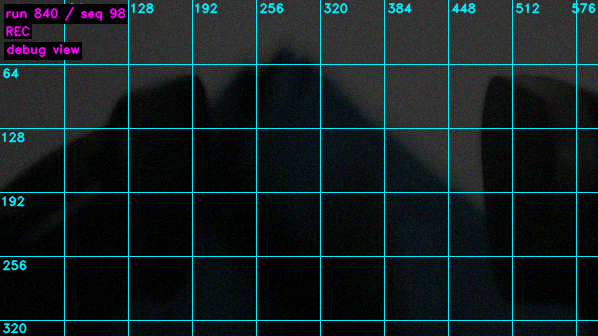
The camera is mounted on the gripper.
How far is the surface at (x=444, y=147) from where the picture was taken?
Depth: 191 mm.
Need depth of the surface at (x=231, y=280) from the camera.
The camera is 161 mm from the surface at (x=231, y=280).
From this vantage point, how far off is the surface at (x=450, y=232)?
Maybe 175 mm.
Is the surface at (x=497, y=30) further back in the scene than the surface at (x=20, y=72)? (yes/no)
Yes.
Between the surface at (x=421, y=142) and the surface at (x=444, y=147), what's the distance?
9 mm or so.
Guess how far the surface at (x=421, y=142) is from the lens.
I'd estimate 189 mm.
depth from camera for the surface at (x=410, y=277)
Estimated at 169 mm.
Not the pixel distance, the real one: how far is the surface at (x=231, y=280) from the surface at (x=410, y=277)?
Estimated: 55 mm.
